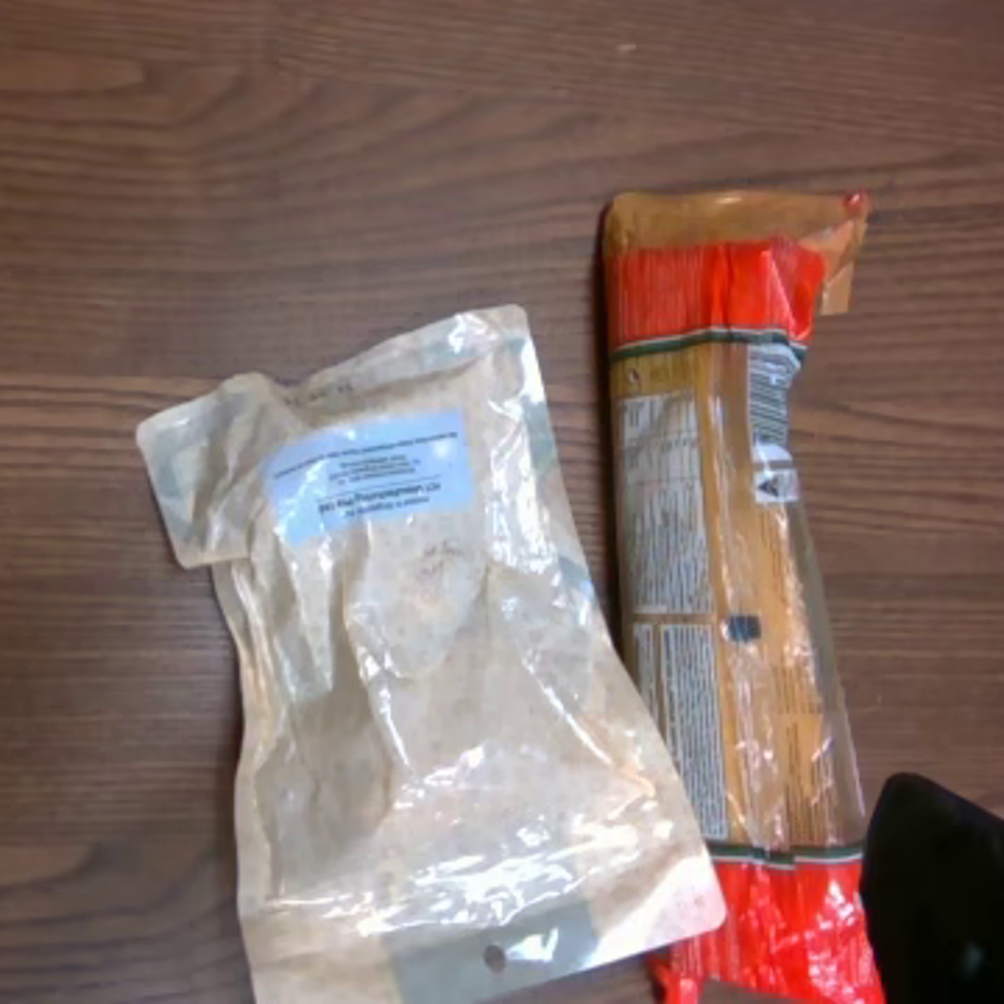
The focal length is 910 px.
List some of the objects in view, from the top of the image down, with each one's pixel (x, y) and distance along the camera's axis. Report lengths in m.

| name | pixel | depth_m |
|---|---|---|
| red spaghetti package | [715, 299] | 0.319 |
| clear plastic pouch | [453, 785] | 0.295 |

